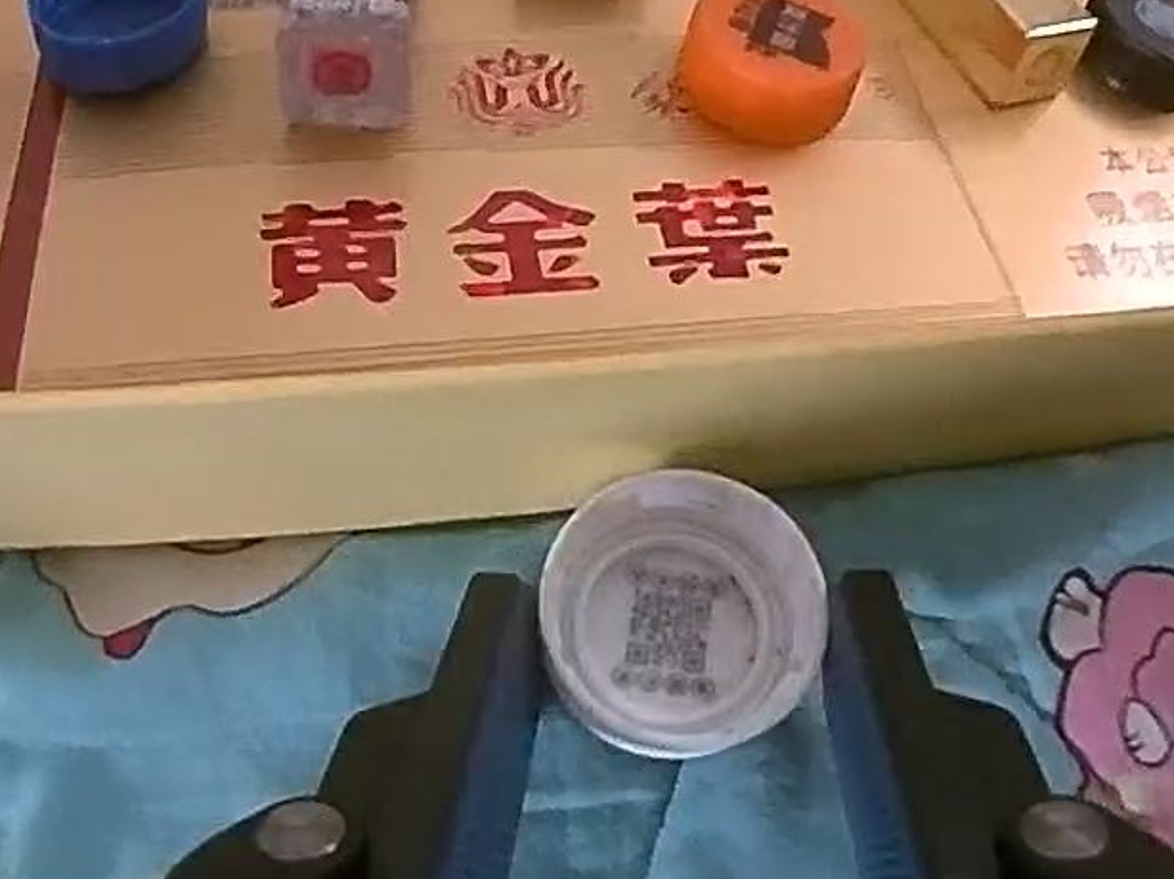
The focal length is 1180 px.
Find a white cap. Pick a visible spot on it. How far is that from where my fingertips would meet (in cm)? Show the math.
Where the fingertips would meet: pixel (682, 609), depth ≈ 13.1 cm
White cap: pixel (683, 602), depth ≈ 12.6 cm
Forward = object depth − fingertip depth = 12.6 − 13.1 = -0.5 cm
Right of the fingertips ≈ 0.0 cm
Down from the fingertips ≈ -0.2 cm
Straight-line distance = √(forward² + right² + down²) = √((-0.5)² + 0.0² + (-0.2)²) = 0.5 cm
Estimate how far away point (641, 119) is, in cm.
18.8
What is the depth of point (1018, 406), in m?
0.144
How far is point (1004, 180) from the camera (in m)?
0.195
